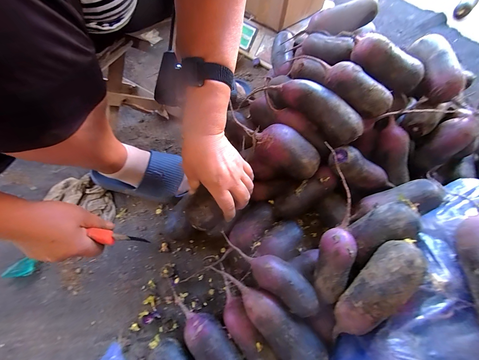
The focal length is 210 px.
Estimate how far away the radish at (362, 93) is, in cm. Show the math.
Endpoints: (331, 66), (387, 112)
True size ≈ 12.8 cm
Apparent size = √((387 − 331)² + (112 − 66)²) = 72 px
Distance = focal length × true size / apparent size = 210 × 12.8 / 72 = 37.3 cm
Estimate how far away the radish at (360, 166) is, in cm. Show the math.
Endpoints: (334, 149), (385, 189)
True size ≈ 12.2 cm
Apparent size = √((385 − 334)² + (189 − 149)²) = 65 px
Distance = focal length × true size / apparent size = 210 × 12.2 / 65 = 39.4 cm
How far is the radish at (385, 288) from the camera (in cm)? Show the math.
Endpoints: (410, 241), (334, 337)
True size ≈ 17.4 cm
Apparent size = √((410 − 334)² + (337 − 241)²) = 122 px
Distance = focal length × true size / apparent size = 210 × 17.4 / 122 = 30.0 cm
